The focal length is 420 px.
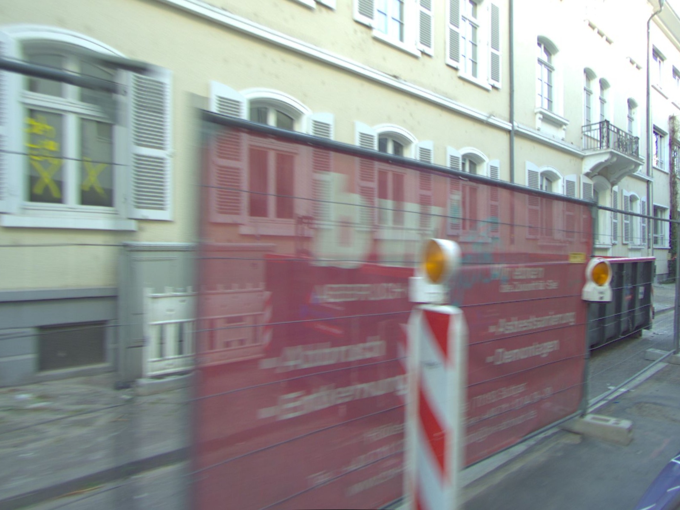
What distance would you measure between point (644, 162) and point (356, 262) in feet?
71.9

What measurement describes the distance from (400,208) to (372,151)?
1.39ft

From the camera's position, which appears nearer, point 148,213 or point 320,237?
point 148,213

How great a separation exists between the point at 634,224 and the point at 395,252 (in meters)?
21.3

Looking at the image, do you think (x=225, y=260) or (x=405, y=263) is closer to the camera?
(x=225, y=260)

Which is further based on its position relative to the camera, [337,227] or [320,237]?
[337,227]

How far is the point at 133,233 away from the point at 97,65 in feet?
1.73

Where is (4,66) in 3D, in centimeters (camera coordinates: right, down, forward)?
(-95, -51, 119)

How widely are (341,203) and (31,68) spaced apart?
3.59ft

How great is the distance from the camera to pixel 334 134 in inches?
68.8

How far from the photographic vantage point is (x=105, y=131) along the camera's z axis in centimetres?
559

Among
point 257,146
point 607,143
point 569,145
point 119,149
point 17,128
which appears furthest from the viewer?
point 607,143

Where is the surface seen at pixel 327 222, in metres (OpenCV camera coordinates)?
(-0.05, -0.13, 1.75)

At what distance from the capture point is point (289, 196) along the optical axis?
167 centimetres

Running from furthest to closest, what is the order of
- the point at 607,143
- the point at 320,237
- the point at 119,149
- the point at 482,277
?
the point at 607,143, the point at 119,149, the point at 482,277, the point at 320,237

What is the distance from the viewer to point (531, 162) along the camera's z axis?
481 inches

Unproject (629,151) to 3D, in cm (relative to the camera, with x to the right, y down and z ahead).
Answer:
(1024, -351, 1474)

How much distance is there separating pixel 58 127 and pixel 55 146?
0.82 ft

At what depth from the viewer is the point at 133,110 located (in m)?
1.37

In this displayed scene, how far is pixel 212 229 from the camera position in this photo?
152 cm

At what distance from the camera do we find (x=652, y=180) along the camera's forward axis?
766 inches

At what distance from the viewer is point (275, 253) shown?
171cm

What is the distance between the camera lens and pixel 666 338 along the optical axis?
7.53m
